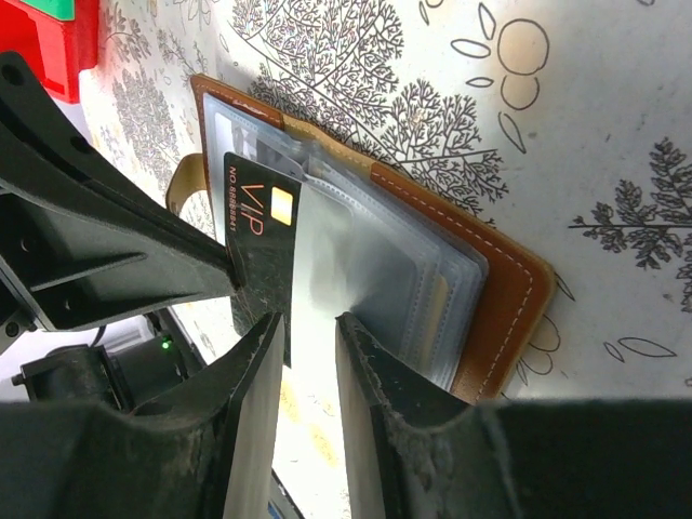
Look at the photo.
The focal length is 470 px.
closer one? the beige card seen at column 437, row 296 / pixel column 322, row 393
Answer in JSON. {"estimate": "beige card seen at column 437, row 296"}
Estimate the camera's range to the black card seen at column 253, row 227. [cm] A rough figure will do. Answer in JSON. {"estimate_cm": 16}
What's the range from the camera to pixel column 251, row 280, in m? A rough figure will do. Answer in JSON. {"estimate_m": 0.18}
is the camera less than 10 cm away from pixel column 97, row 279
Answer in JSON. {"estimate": false}
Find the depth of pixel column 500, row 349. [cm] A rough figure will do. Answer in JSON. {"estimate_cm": 11}
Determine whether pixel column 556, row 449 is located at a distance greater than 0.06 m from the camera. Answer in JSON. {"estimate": false}
